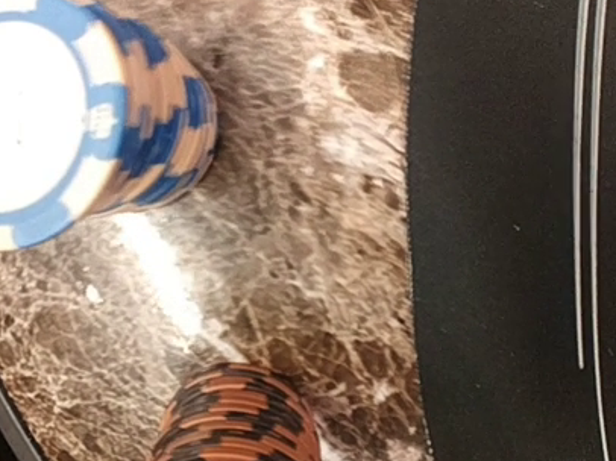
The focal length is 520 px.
how far away is the spot at pixel (281, 442) from the camera in this shot
Answer in centimetres. Return JSON. Answer: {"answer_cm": 9.7}
I'd like the distance from the camera to the spot at pixel (322, 20). Answer in centimetres. Return JSON. Answer: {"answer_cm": 11.8}
What distance separates the spot at pixel (11, 2) from the camera, in centimetres? Return JSON. Answer: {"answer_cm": 6.2}
For this image, is the camera closer to the spot at pixel (542, 88) or not, when compared with the spot at pixel (185, 451)? Return JSON. Answer: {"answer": false}
From where this photo was taken, how far away is the spot at pixel (314, 369), in centimetres? Return JSON. Answer: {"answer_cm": 12.7}
Distance, the spot at pixel (542, 88) to the spot at pixel (185, 451), in centimetres? Return JSON. Answer: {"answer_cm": 11.5}
Tell me the distance from the camera to the spot at pixel (487, 85). Answer in centimetres. Return JSON. Answer: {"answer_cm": 11.8}
Estimate, in the real 3D scene, the distance from the spot at pixel (322, 20) to the spot at pixel (281, 442). Answer in centimetres. Return JSON. Answer: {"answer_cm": 9.5}
